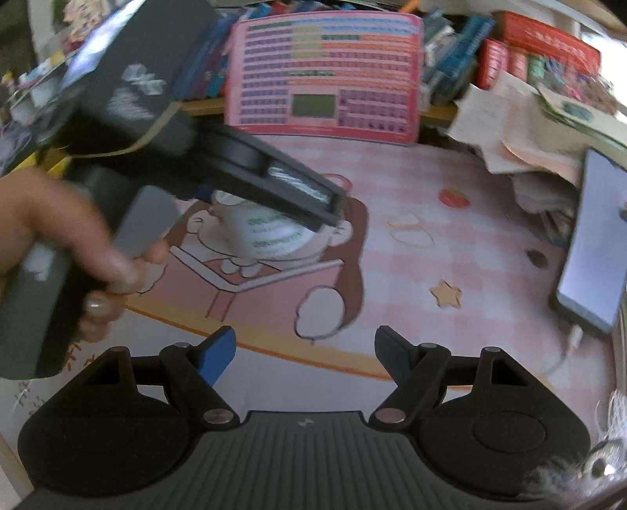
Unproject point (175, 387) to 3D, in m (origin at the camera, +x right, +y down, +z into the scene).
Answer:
(-0.034, 0.034, 0.067)

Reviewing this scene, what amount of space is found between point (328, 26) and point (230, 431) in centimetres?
49.3

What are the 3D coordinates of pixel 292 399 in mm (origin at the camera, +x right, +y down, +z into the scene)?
(-7, 83, 160)

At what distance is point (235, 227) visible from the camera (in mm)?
211

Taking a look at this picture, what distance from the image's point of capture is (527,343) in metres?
0.162

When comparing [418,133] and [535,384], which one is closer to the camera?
[535,384]

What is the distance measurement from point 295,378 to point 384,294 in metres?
0.090

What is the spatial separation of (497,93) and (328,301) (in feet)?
1.372

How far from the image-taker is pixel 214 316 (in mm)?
207

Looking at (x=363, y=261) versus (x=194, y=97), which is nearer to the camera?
(x=363, y=261)

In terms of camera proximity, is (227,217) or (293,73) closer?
(227,217)

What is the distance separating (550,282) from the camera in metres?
0.194

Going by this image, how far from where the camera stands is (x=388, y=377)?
0.540 feet

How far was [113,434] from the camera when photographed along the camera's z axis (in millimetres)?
43

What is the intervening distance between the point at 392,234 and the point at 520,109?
0.848 feet

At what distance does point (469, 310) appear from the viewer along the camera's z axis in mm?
190

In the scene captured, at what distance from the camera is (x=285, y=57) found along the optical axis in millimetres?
383

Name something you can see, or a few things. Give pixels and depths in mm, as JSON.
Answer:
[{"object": "tape roll", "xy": [270, 235], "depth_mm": 210}]
